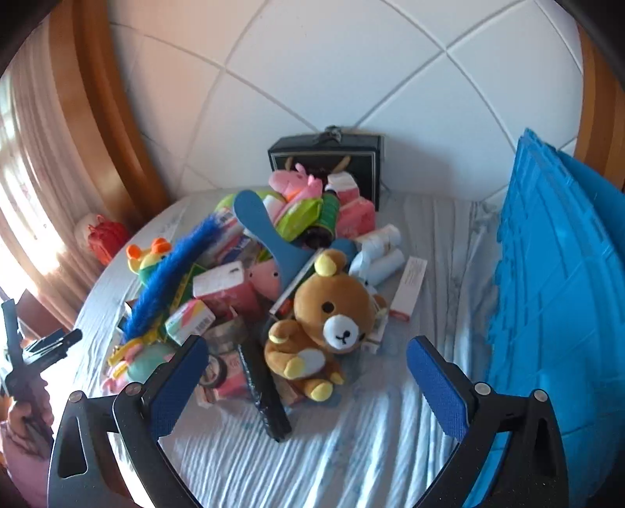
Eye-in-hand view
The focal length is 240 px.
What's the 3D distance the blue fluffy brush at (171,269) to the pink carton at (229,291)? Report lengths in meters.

0.122 meters.

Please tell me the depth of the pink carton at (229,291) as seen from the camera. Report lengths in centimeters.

34.6 centimeters.

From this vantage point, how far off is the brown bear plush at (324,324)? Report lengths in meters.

0.284 meters.

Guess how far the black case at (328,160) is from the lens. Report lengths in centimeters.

51.5 centimeters.

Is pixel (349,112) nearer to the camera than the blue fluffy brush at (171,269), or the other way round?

The blue fluffy brush at (171,269).

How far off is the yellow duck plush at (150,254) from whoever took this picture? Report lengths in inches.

15.9 inches.

